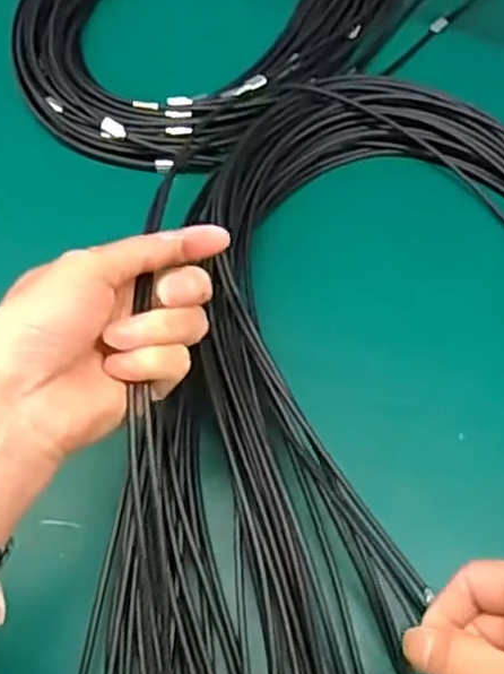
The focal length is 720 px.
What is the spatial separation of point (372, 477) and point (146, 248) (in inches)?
7.93

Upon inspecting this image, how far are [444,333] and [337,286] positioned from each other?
0.074 meters

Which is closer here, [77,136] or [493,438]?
[493,438]

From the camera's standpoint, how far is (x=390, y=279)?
1.504 feet

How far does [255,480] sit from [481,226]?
231mm

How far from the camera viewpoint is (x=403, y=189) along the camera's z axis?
47.6 centimetres

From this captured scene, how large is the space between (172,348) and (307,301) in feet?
0.538

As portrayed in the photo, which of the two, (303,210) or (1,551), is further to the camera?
(303,210)

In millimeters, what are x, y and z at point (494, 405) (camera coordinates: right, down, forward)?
(147, 41, 423)

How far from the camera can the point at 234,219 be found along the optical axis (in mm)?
419

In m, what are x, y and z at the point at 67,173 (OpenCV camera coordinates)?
(-0.218, -0.195, 0.883)

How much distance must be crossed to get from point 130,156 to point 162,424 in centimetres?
21.4

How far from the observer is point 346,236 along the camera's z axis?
466 millimetres

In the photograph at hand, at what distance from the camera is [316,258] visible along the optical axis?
461 millimetres

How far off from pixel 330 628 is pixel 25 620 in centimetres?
16.1

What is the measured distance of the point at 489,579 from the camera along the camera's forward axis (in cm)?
26.8

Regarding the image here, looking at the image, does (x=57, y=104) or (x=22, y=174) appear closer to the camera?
(x=57, y=104)

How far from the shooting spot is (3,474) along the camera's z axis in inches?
10.43

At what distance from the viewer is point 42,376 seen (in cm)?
27.1

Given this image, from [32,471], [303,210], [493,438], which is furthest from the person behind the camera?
[303,210]

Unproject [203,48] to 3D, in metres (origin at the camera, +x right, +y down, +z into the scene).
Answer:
(-0.039, -0.245, 0.617)

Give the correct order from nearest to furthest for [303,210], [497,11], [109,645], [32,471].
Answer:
1. [32,471]
2. [109,645]
3. [303,210]
4. [497,11]

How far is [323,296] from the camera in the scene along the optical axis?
0.454 meters
